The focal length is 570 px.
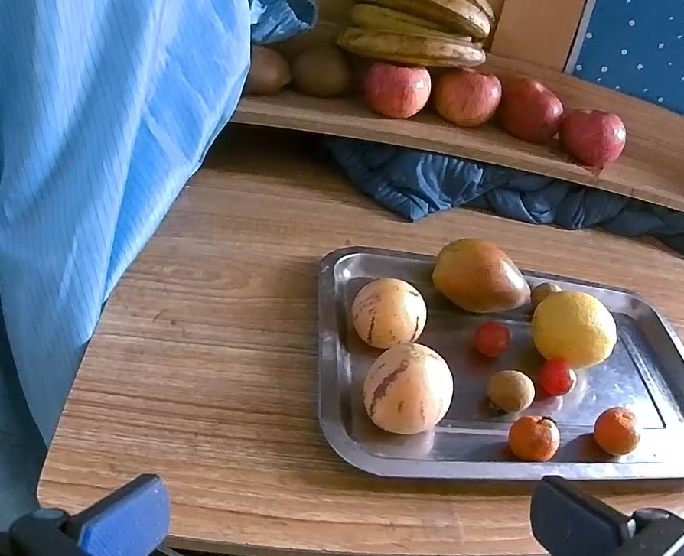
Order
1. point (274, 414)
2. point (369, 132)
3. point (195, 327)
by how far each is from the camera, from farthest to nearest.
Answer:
1. point (369, 132)
2. point (195, 327)
3. point (274, 414)

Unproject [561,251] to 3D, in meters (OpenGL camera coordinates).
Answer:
(0.210, 0.029, -0.518)

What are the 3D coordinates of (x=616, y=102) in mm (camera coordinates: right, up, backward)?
(308, 207, -571)

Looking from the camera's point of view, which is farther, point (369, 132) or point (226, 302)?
point (369, 132)

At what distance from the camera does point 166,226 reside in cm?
43.5

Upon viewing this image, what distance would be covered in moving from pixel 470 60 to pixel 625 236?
10.25 inches

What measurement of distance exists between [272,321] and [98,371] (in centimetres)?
11.7

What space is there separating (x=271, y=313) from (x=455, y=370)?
126mm

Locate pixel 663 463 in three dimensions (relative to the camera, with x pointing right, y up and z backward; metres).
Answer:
(0.200, -0.110, -0.297)

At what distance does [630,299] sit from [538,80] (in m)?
0.26

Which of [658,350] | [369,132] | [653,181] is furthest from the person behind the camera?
[653,181]

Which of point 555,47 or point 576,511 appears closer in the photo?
point 576,511

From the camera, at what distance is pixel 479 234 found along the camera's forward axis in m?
0.51

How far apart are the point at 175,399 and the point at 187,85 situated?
24.8 cm

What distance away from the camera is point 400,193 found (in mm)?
510

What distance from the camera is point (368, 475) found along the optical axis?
28.2 cm

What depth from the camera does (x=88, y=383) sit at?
0.30 metres

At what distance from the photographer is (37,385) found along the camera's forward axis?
0.34 meters

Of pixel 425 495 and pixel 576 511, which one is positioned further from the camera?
pixel 425 495

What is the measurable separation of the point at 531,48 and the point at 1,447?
0.64m

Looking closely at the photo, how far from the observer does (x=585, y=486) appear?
0.967ft

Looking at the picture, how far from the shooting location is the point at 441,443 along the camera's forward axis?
12.11 inches

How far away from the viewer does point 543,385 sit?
0.35 m
